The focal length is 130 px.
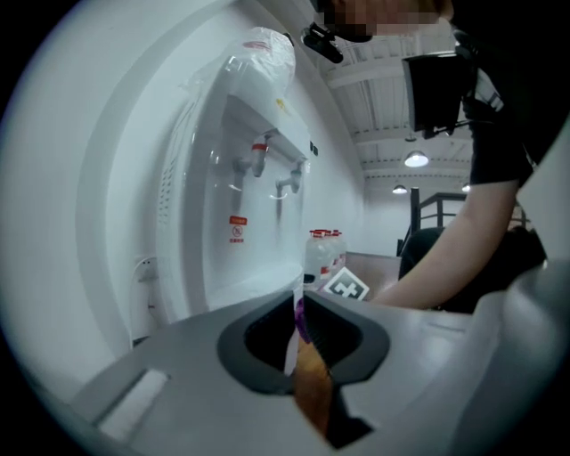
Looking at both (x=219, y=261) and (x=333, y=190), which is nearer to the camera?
(x=219, y=261)

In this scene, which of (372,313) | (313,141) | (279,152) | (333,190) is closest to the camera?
(372,313)

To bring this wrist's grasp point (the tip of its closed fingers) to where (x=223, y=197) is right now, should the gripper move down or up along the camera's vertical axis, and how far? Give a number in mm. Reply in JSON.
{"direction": "up", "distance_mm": 95}

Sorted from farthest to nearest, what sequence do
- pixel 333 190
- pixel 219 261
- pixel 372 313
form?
pixel 333 190, pixel 219 261, pixel 372 313

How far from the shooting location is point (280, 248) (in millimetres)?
301

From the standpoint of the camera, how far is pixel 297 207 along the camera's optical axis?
1.100 ft

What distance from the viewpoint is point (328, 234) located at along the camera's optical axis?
3.908ft

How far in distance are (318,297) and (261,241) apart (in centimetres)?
17.8

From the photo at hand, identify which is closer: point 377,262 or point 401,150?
point 377,262

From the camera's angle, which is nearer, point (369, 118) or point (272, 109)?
point (272, 109)

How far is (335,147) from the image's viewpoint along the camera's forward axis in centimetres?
178.0

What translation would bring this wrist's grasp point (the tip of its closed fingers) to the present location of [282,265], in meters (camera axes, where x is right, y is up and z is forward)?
(-0.024, -0.040, 0.195)

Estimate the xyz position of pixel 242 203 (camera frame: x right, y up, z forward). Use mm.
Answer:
(-77, 37, 211)

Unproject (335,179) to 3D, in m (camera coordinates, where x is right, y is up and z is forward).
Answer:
(0.634, 0.650, 1.756)

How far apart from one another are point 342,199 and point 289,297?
2176 mm

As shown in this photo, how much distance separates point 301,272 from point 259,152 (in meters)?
0.257

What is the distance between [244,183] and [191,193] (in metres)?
0.101

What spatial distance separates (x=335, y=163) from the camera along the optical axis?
1763mm

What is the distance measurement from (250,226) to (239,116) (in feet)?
0.600

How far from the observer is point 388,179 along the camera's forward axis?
402.8cm

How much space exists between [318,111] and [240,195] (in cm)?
184.1

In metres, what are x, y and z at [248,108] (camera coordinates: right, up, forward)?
(-0.063, 0.180, 0.160)

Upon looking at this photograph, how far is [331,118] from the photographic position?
1701mm

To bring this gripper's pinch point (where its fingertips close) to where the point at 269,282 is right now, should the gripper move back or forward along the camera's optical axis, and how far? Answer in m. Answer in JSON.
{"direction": "forward", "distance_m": 0.115}

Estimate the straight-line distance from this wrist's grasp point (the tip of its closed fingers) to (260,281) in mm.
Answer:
139

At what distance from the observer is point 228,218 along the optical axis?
19.0 cm

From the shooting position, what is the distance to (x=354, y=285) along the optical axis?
0.195 meters
